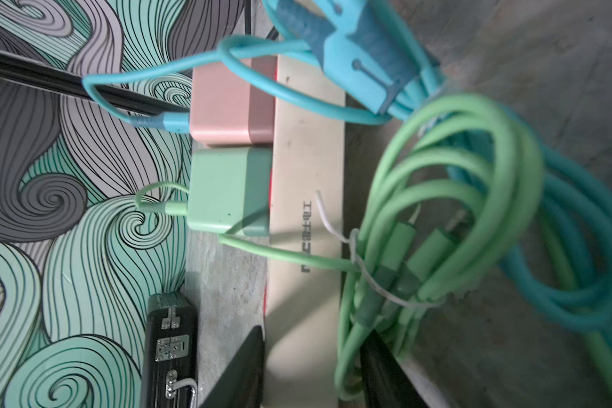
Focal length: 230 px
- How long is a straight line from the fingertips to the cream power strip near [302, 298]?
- 25 millimetres
